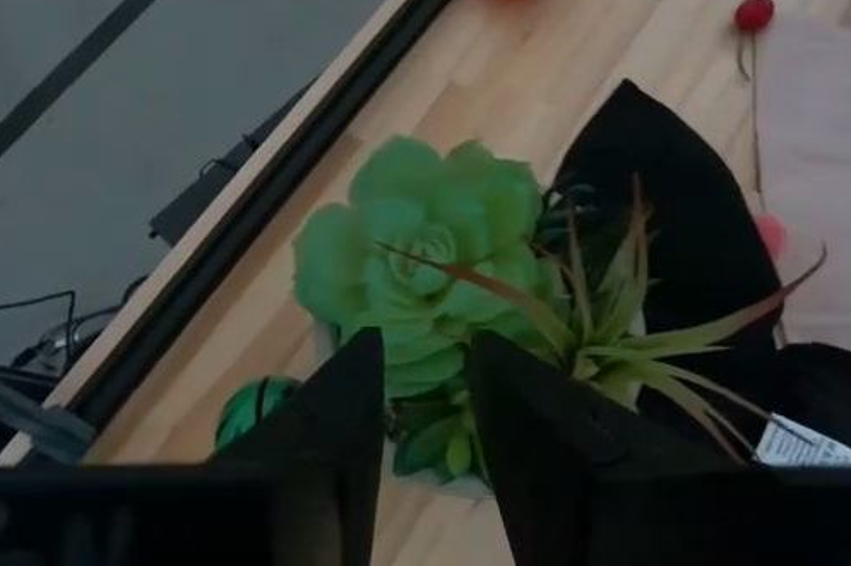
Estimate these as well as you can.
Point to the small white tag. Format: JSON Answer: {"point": [800, 443]}
